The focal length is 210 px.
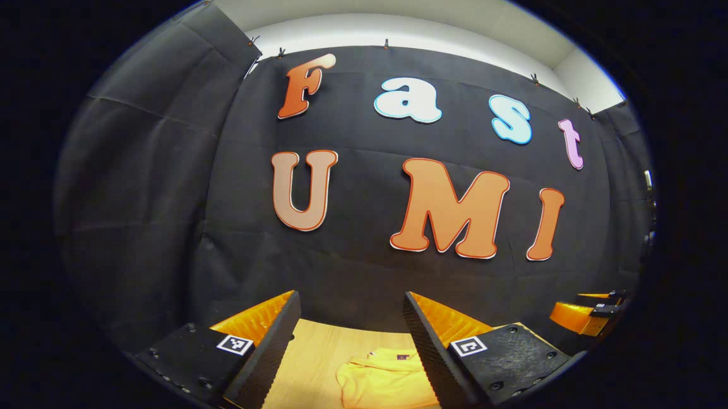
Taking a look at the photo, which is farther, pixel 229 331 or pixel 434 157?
pixel 434 157

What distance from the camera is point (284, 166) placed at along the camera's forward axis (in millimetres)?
713

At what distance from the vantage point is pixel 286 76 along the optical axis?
74.6 centimetres

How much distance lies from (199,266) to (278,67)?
1.112 m

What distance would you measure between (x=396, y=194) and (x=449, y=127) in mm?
335

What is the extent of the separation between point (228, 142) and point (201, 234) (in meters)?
0.439

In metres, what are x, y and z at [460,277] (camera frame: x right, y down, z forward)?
(0.329, 0.275, 0.585)

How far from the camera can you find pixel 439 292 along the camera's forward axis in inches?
23.90

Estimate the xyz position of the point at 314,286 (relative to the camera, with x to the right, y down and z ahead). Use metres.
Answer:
(-0.178, 0.343, 0.668)

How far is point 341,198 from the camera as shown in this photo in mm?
658

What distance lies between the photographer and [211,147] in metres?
0.622

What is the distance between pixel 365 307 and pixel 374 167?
0.553m

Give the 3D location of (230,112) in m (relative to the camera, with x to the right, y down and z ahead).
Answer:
(-0.585, -0.471, 0.663)

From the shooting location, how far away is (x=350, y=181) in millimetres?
654

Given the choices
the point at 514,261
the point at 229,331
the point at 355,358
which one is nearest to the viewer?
the point at 229,331

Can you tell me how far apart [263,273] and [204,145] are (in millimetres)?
642

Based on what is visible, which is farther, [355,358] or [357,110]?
[357,110]

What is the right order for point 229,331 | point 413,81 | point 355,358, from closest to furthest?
point 229,331
point 355,358
point 413,81

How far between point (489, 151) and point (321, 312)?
35.67 inches

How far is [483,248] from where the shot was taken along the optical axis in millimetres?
564

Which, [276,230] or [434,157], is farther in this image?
[276,230]

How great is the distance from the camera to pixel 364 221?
25.19 inches

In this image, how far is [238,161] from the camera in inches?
26.73
